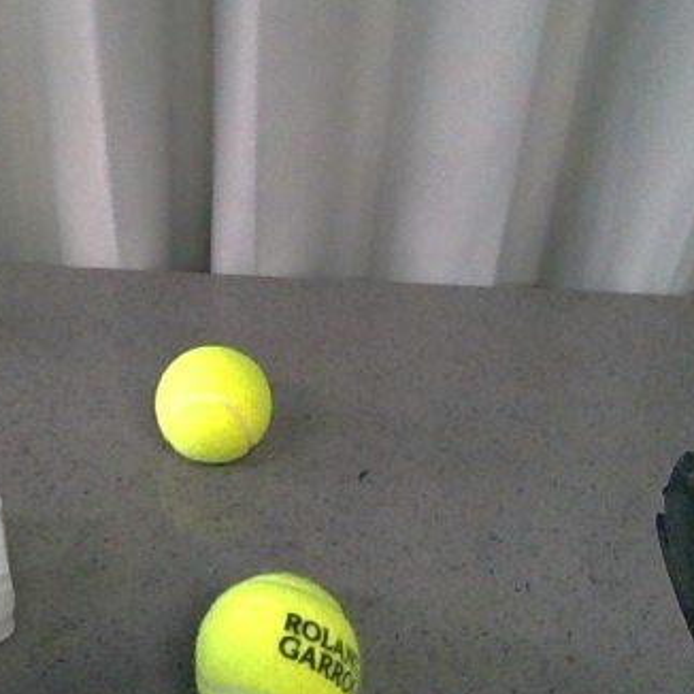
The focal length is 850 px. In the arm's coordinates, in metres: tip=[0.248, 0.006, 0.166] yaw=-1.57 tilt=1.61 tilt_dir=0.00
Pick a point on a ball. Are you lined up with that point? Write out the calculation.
Ball: at (277, 665)
Going straight down, the gripper lands: below the picture
Offset right in the picture ≈ 0.008 m
Offset up in the picture ≈ 0.139 m
Picture right, in the arm's axes = (cos(yaw), sin(yaw)) = (cos(-1.57), sin(-1.57)) = (0.001, -1.000)
Picture up, in the arm's axes = (-sin(yaw), cos(yaw)) = (1.000, 0.001)
Move = offset right × picture right + offset up × picture up = 0.008 × (0.001, -1.000) + 0.139 × (1.000, 0.001) = (0.139, -0.008) m
New position = tip + move = (0.248, 0.006) + (0.139, -0.008) = (0.387, -0.002) m
Distance to move = √(0.139² + (-0.008)²) = 0.139 m
Lined up (within 0.02 m)? 0.139 ≥ 0.02, so no
